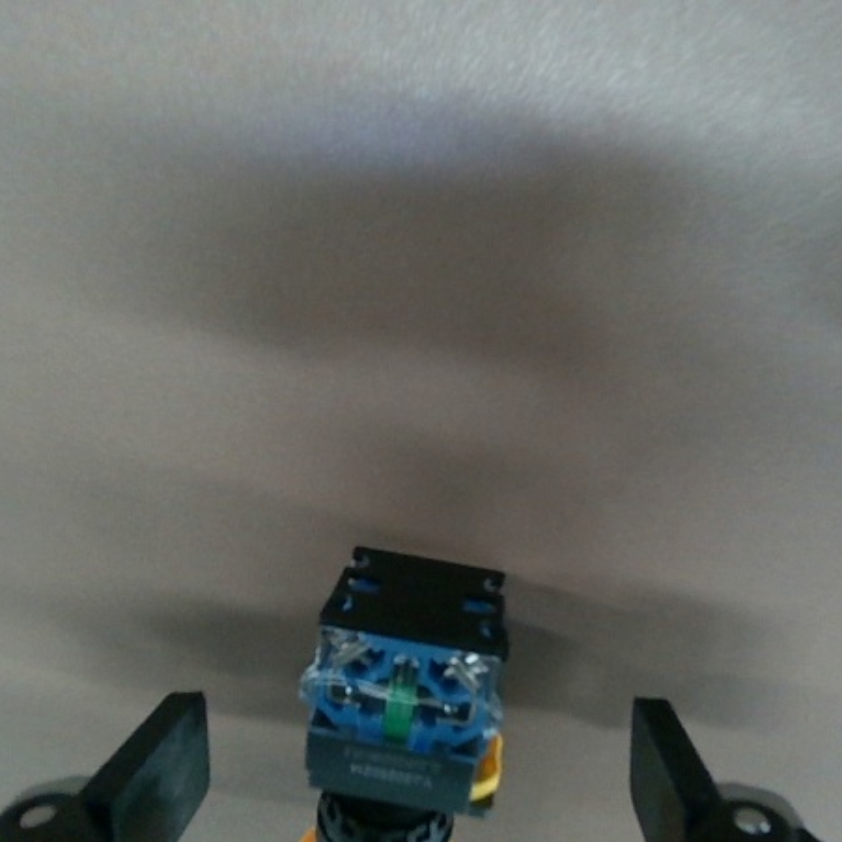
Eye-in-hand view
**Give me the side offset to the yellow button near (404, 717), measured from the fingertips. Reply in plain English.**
Roughly 0.2 cm to the left for the yellow button near (404, 717).

